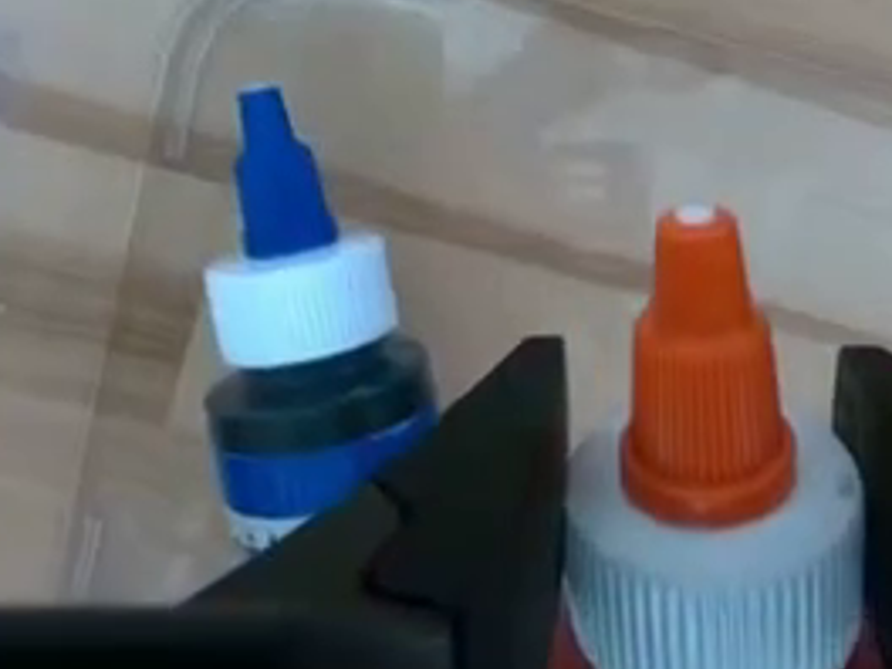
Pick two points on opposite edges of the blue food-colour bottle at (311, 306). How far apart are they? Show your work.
Real span ≈ 2.5 cm
Endpoints: (215, 327), (390, 290)
Span in the image = √((390 - 215)² + (327 - 290)²) = 179 px
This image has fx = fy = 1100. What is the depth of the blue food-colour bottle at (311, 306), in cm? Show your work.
Depth = focal length × real span / span in the image = 1100 × 2.5 / 179 = 15.4 cm
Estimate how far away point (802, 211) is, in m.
0.216
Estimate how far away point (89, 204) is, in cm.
18.6
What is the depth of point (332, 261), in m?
0.157
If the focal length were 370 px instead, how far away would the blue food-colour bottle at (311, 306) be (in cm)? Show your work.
Depth = focal length × real span / span in the image = 370 × 2.5 / 179 = 5.2 cm
